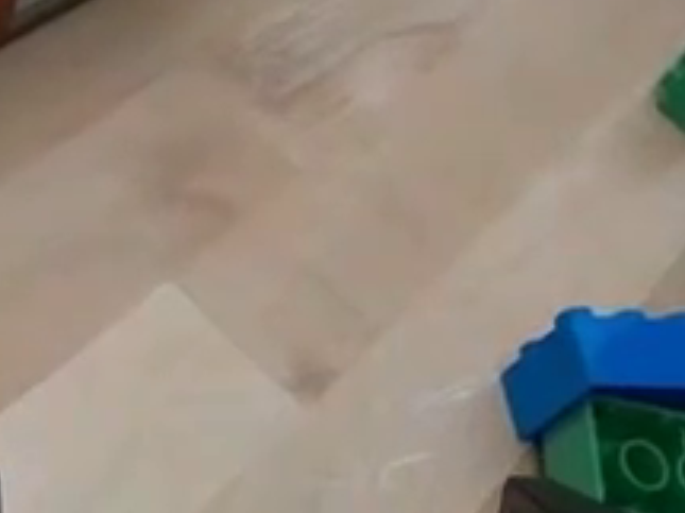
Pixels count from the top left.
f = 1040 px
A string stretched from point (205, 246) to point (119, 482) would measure 2.8 inches.
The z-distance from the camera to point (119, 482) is 8.9 inches.
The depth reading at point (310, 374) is 10.4 inches.
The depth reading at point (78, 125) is 10.9 inches.
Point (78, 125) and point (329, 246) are 3.0 inches apart.
